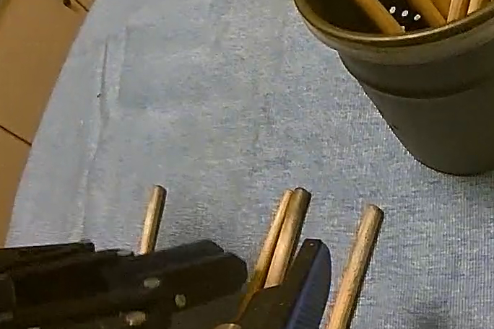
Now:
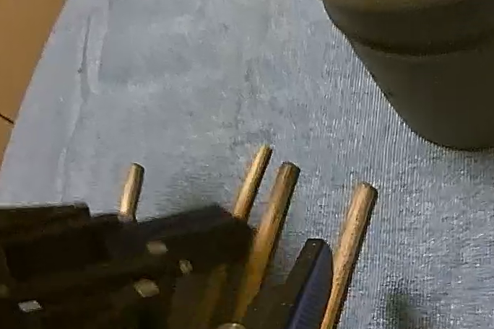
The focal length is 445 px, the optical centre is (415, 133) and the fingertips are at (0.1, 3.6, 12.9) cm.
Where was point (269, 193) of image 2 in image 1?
[282, 216]
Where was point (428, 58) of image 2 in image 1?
[429, 100]
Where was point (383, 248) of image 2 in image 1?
[389, 262]
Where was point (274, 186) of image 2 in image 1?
[287, 209]
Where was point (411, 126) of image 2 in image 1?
[414, 155]
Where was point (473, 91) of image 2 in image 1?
[467, 125]
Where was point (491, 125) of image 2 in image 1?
[484, 153]
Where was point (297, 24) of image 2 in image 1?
[310, 60]
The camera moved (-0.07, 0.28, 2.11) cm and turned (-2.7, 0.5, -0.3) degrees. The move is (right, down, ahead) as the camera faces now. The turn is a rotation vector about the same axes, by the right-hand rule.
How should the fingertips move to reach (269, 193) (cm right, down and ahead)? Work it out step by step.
Same point in image 1: (282, 216)
Lens distortion: small
With the camera's turn undone = (282, 216) rotated by (2.7, -0.5, 0.3) degrees = (278, 194)
Parallax in x = 278 - 269 = 9 px, too small to triangulate
Depth ~ 18.4 cm
Right of the camera ~ -6.3 cm
Down from the camera ~ 2.6 cm
Offset = (right, down, depth) - fingertips = (-6.3, 2.6, 18.4) - (0.1, 3.6, 12.9) = (-6.4, -1.0, 5.5) cm
Between the fingers? no
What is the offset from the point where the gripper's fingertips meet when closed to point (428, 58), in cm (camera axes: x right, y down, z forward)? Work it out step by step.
Same point in image 1: (429, 100)
Lens distortion: small
With the camera's turn undone = (429, 100) rotated by (2.7, -0.5, 0.3) degrees = (425, 79)
Parallax in y = 79 - 58 = 21 px
Pixels from centre = 79 - 133 = -54 px
Depth = (focal length * move down - pixels from centre * move ahead) / parallax = (445 * 0.28 - (-54) * 2.11) / 21 = (124.6 - (-113.94)) / 21 = 238.54 / 21 = 11.4 cm
Right of the camera = (x - centre x) * depth / focal length = (428 - 415) * 11.4 / 445 = 0.3 cm
Down from the camera = (y - centre y) * depth / focal length = (58 - 133) * 11.4 / 445 = -1.9 cm
Offset = (right, down, depth) - fingertips = (0.3, -1.9, 11.4) - (0.1, 3.6, 12.9) = (0.2, -5.5, -1.5) cm
Between the fingers? no
